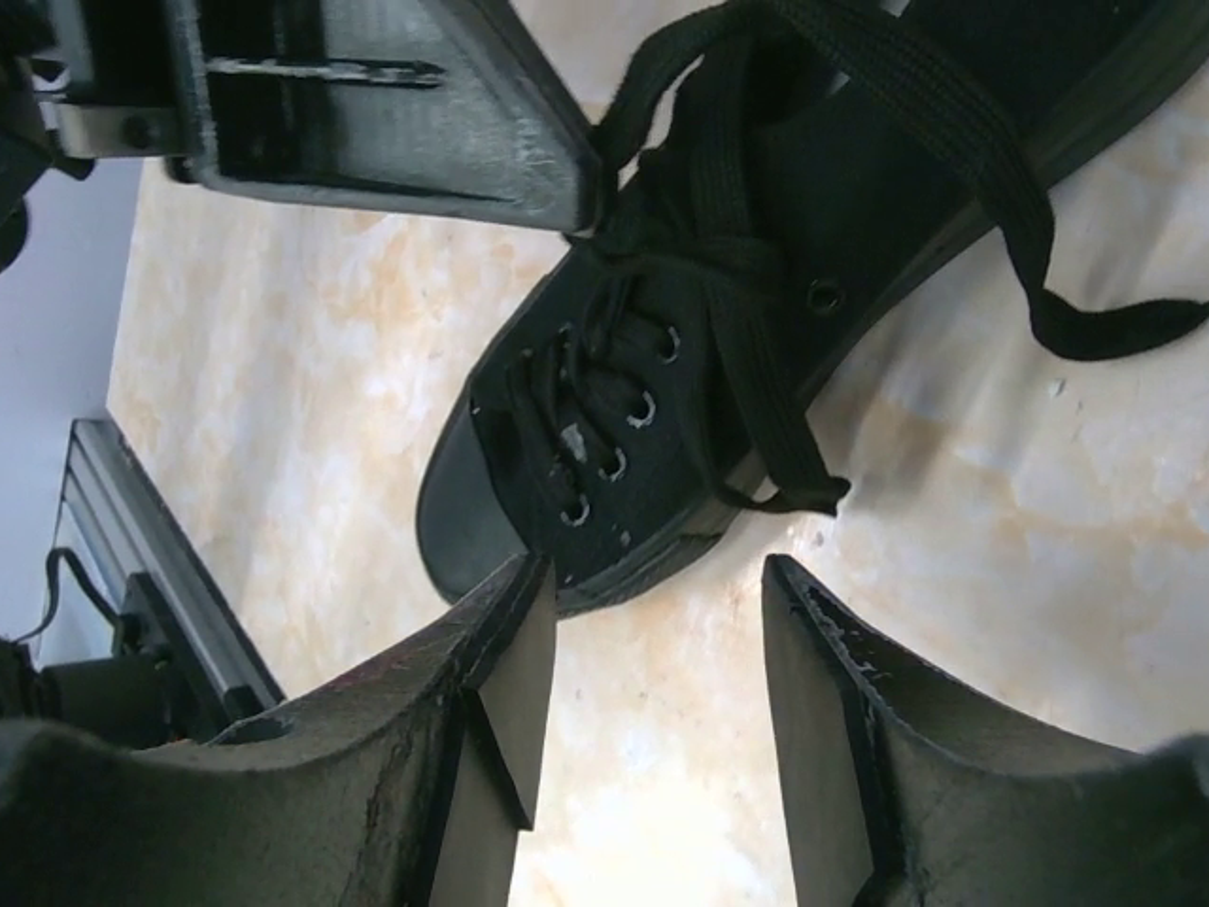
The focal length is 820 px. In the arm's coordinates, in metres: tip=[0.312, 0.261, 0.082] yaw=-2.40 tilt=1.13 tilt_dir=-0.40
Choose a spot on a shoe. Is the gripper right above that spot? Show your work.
Shoe: pixel (826, 178)
Where the gripper would land: (844, 563)
Error right in the picture ≈ 0.023 m (measured in the arm's xy plane; from this camera angle, the point appears left of the landing spot)
Error up in the picture ≈ 0.075 m
Picture right, in the arm's axes = (cos(yaw), sin(yaw)) = (cos(-2.40), sin(-2.40)) = (-0.737, -0.675)
Picture up, in the arm's axes = (-sin(yaw), cos(yaw)) = (0.675, -0.737)
Move = error right · picture right + error up · picture up = 0.023 · (-0.737, -0.675) + 0.075 · (0.675, -0.737) = (0.034, -0.071) m
Goal = tip + move = (0.312, 0.261) + (0.034, -0.071) = (0.346, 0.190) m
Distance to move = √(0.034² + (-0.071)²) = 0.079 m
Lined up (within 0.02 m)? 0.079 ≥ 0.02, so no
